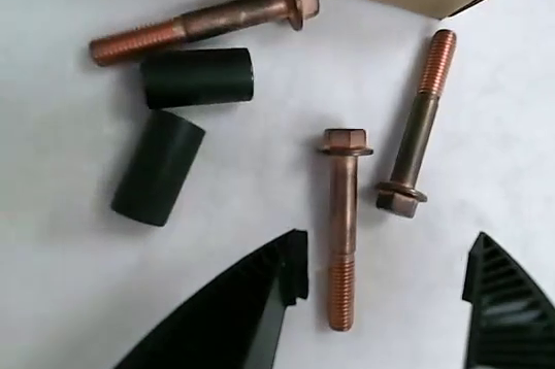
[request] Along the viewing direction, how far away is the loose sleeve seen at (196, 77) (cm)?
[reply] About 15.5 centimetres.
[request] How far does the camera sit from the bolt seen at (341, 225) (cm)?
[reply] 17.6 centimetres, roughly.
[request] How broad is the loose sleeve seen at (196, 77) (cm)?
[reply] About 1.8 centimetres across.
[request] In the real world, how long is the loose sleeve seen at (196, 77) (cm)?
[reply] 3.5 centimetres, roughly.
